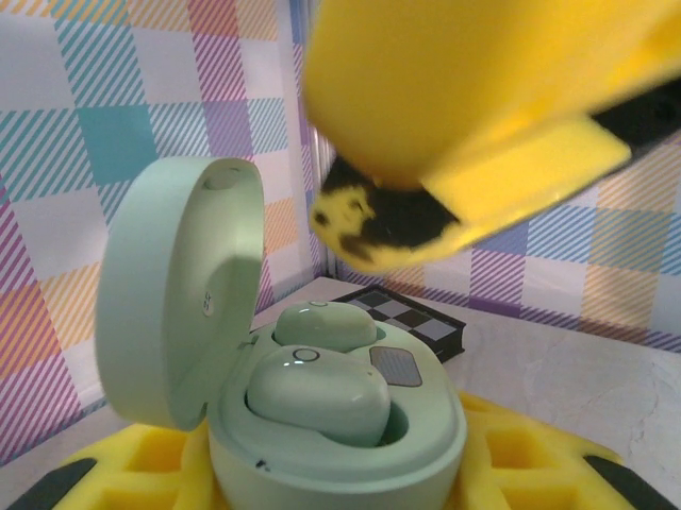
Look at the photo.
Input: If you extend the line from the lid through the seated earbud @ column 313, row 388 beyond the seated earbud @ column 313, row 388, does it keep heading right or left horizontally?
Output: Right
Input: Sliding the lid straight sideways out of the frame, which way is the shorter trip, left or right?
Output: Left
